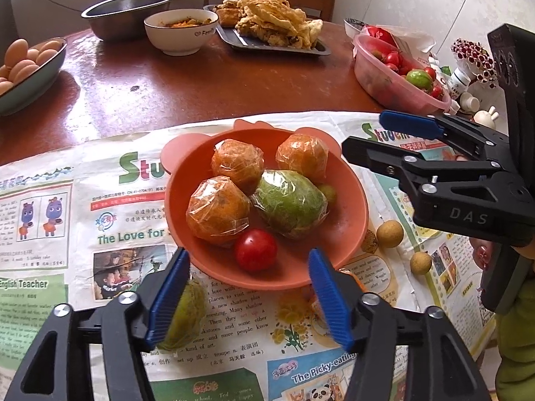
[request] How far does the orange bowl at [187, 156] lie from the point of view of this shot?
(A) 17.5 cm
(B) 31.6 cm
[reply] (A)
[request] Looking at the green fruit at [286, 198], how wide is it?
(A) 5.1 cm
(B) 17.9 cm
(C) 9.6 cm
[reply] (A)
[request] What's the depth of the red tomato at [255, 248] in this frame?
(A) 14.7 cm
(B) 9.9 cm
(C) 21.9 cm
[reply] (A)
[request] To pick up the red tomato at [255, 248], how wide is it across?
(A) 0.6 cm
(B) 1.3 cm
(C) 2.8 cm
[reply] (C)
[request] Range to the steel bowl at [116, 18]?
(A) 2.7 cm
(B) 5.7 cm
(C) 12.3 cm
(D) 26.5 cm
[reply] (D)
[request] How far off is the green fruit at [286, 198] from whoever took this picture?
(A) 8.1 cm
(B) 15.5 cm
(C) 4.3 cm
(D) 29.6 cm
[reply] (B)
